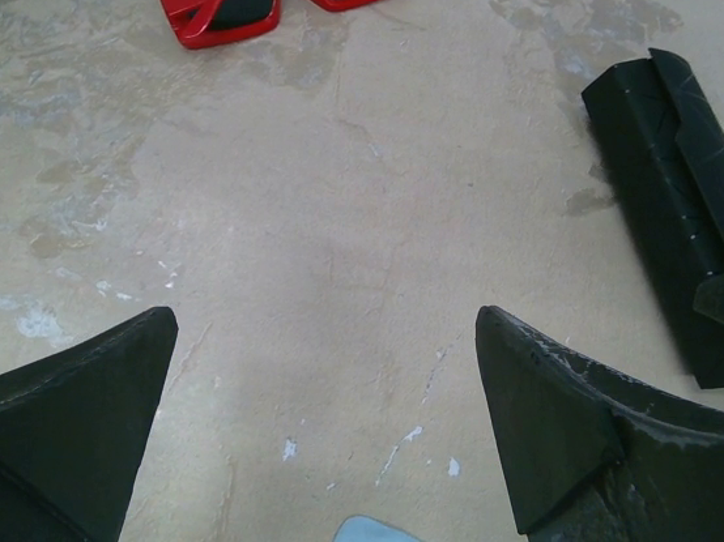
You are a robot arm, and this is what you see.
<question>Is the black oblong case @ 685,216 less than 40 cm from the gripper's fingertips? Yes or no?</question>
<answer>yes</answer>
